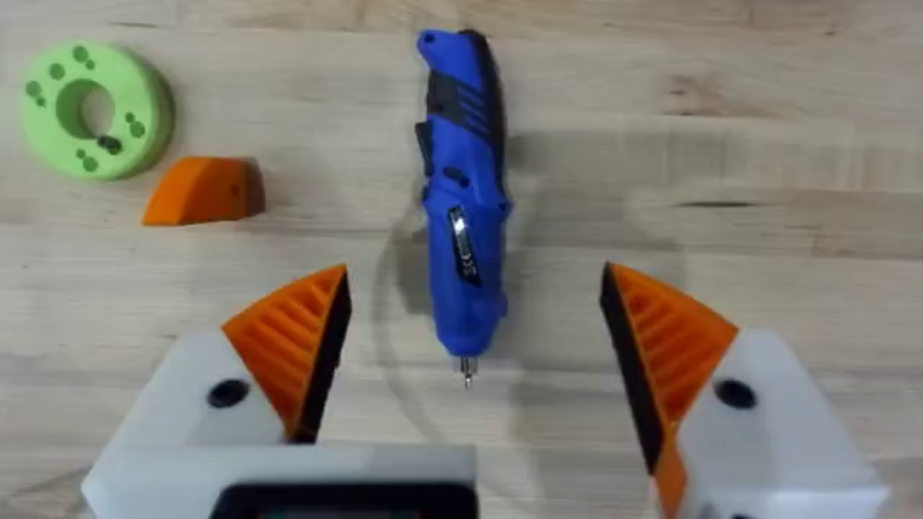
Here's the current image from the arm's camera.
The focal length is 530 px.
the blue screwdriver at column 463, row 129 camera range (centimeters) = 31.6
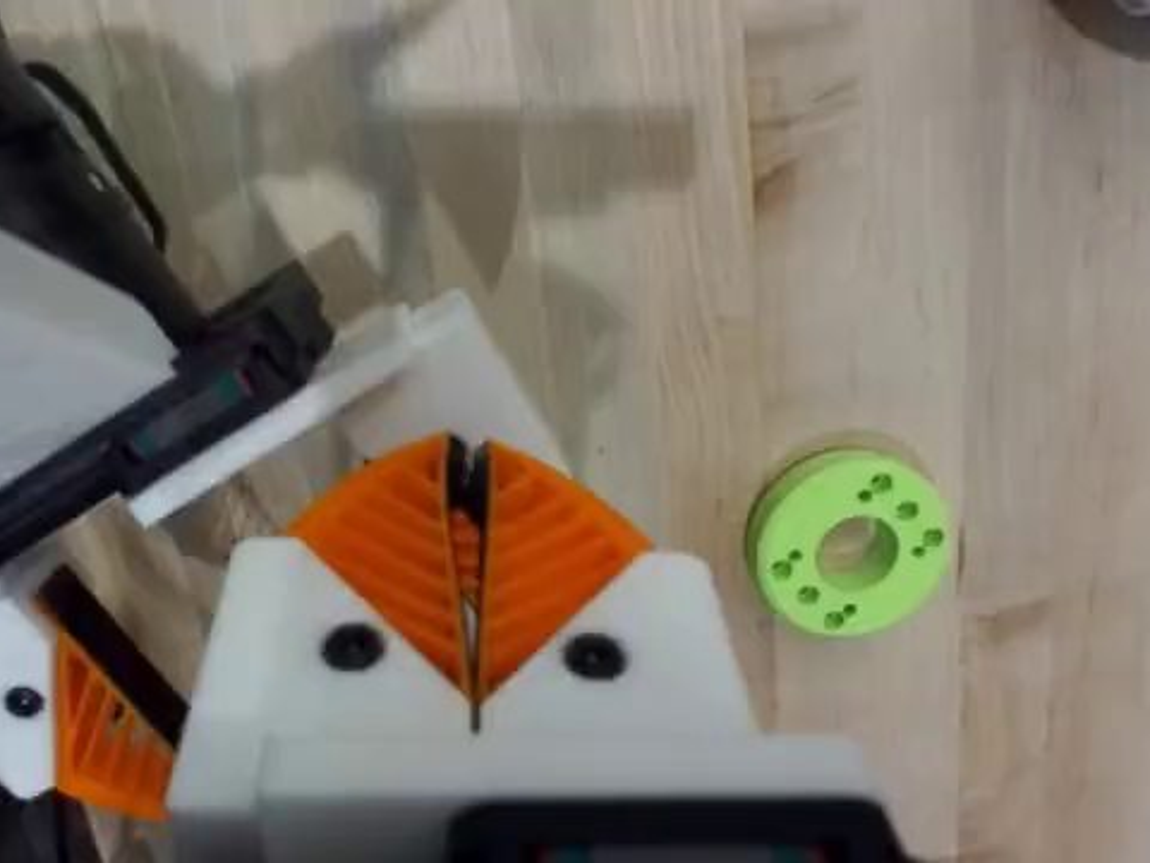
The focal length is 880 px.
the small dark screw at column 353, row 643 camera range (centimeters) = 12.5
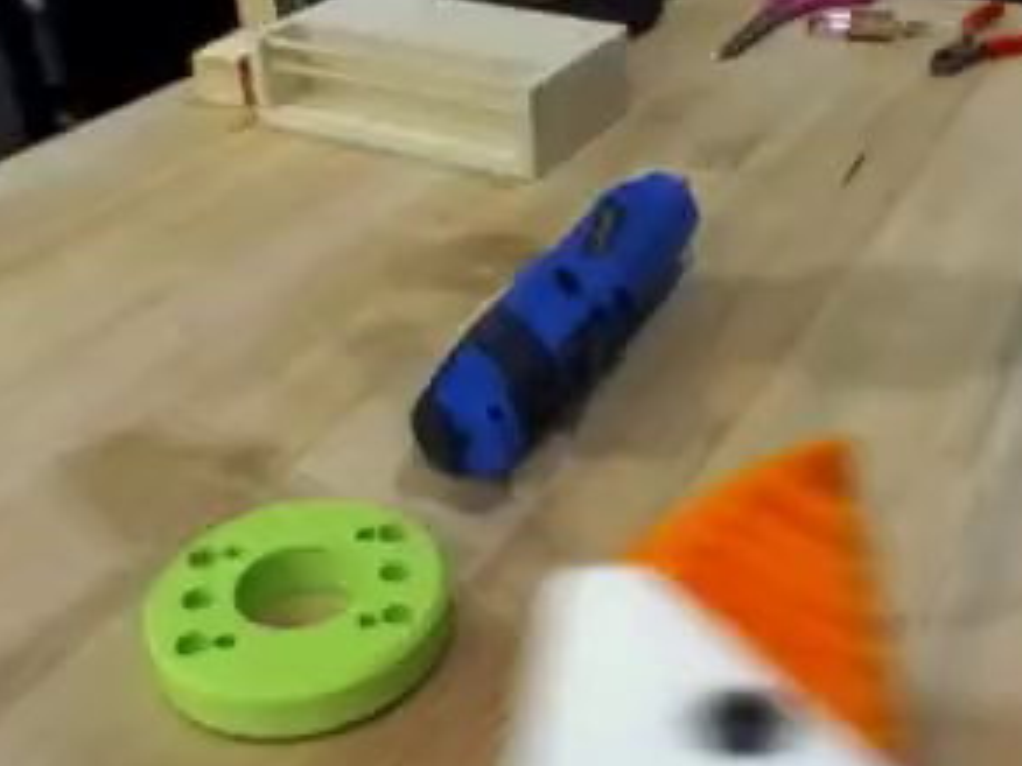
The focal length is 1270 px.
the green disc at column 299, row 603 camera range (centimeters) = 39.9
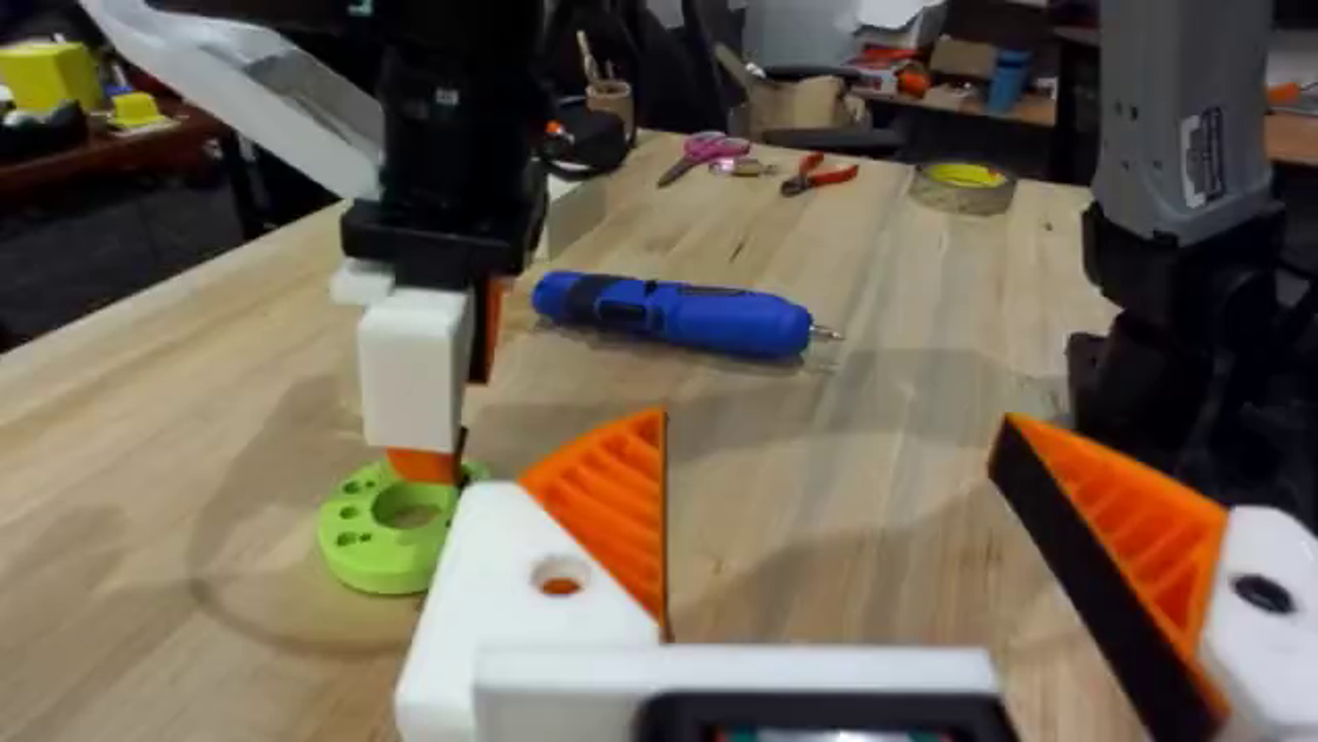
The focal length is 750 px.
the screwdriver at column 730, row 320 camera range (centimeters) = 51.4
